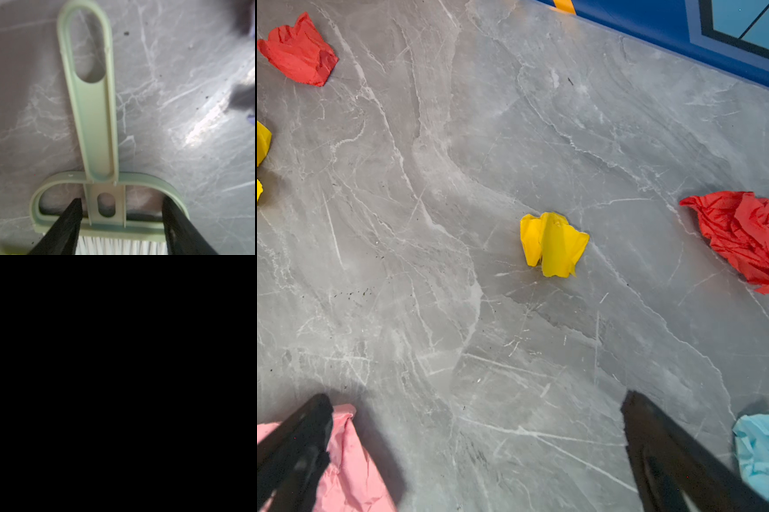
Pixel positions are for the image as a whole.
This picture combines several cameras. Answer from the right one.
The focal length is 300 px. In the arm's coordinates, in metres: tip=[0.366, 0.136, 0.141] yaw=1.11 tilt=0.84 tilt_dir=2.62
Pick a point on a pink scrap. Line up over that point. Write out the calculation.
Pink scrap: at (348, 459)
Where the gripper would land: (461, 382)
Error right in the picture ≈ -0.070 m
Error up in the picture ≈ -0.039 m
Picture right, in the arm's axes = (cos(yaw), sin(yaw)) = (cos(1.11), sin(1.11)) = (0.445, 0.896)
Picture up, in the arm's axes = (-sin(yaw), cos(yaw)) = (-0.896, 0.445)
Move = error right · picture right + error up · picture up = -0.070 · (0.445, 0.896) + (-0.039) · (-0.896, 0.445) = (0.004, -0.080) m
Goal = tip + move = (0.366, 0.136) + (0.004, -0.080) = (0.370, 0.056) m
Length of the move = √(0.004² + (-0.080)²) = 0.080 m
Already lined up (within 0.02 m)? 0.080 ≥ 0.02, so no
